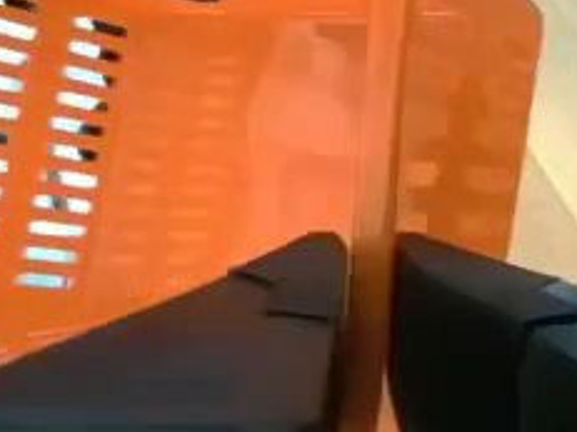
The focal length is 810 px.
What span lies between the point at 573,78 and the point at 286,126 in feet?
0.659

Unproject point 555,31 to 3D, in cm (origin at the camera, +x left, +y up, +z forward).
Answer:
(-11.8, 8.2, 35.0)

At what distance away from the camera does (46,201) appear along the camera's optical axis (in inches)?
8.29

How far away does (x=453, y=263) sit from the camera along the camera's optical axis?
3.29 inches

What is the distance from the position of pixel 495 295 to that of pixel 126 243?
0.501 ft

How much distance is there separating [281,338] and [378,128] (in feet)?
0.146

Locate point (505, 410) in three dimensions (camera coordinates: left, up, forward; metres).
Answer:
(-0.017, -0.015, 0.063)

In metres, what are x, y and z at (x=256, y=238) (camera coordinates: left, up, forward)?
(0.008, -0.005, 0.196)

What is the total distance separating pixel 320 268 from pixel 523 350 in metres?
0.026

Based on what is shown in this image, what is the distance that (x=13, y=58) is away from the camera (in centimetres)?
20.1

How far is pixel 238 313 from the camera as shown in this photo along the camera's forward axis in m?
0.066

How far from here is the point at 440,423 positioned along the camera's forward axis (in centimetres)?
7.4

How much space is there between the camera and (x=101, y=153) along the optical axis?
0.212 m

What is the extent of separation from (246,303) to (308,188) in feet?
0.383

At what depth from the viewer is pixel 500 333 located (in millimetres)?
65

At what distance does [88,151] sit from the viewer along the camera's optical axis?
212 mm

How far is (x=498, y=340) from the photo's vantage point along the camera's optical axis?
0.214 ft
